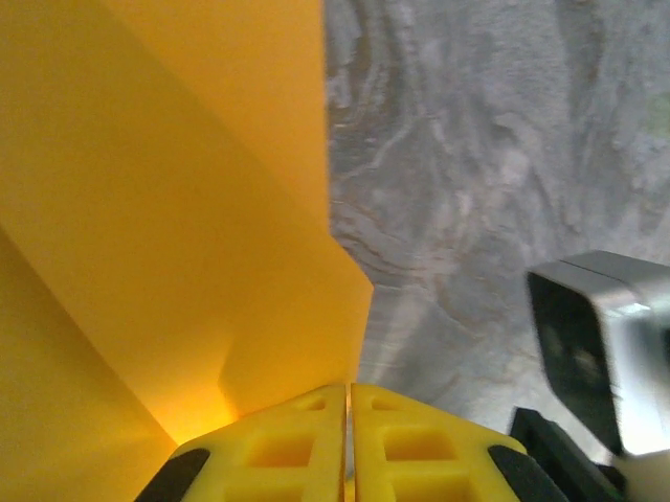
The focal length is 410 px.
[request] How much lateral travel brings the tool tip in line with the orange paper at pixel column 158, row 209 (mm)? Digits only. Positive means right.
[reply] -33
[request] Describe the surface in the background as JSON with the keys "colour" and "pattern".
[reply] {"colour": "grey", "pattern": "marbled swirls"}
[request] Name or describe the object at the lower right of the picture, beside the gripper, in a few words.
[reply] A silver boxy device with a black face
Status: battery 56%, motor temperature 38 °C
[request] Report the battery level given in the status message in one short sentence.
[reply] The battery level is 56%.
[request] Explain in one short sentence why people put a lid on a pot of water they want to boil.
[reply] A lid traps heat and steam, so the water boils sooner.
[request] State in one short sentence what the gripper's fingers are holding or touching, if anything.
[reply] The fingertips are closed together at the edge of a yellow-orange sheet, but it isn't clear whether they're gripping it.
